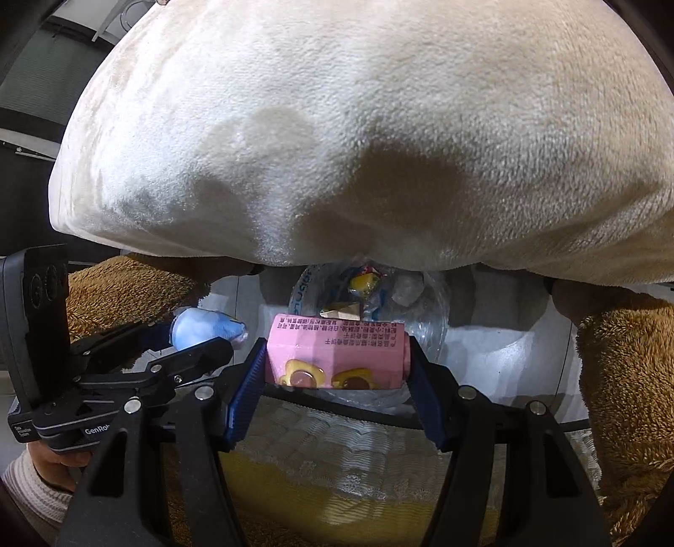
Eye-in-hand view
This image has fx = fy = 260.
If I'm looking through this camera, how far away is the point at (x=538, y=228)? 2.6 in
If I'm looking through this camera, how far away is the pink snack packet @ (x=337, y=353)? 3.9 in
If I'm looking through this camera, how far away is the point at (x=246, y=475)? 9.1 in
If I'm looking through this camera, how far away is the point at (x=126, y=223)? 5.7 in
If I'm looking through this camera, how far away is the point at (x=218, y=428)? 2.4 in
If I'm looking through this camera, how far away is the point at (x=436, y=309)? 13.6 in
